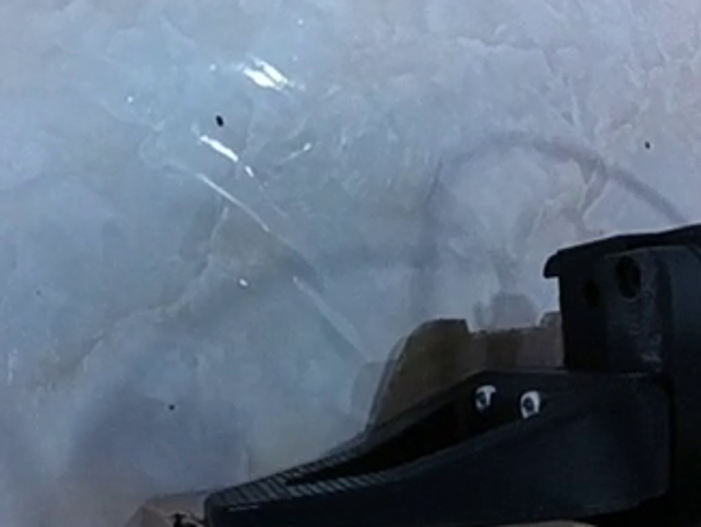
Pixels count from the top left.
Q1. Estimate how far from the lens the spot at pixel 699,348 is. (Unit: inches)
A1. 4.7 in

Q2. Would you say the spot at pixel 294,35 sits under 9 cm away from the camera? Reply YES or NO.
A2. NO

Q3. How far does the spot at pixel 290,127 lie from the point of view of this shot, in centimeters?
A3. 20.4 cm

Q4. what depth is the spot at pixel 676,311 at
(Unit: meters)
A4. 0.119 m

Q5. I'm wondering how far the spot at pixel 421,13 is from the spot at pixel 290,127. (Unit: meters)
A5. 0.065 m

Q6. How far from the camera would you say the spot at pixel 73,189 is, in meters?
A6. 0.175 m

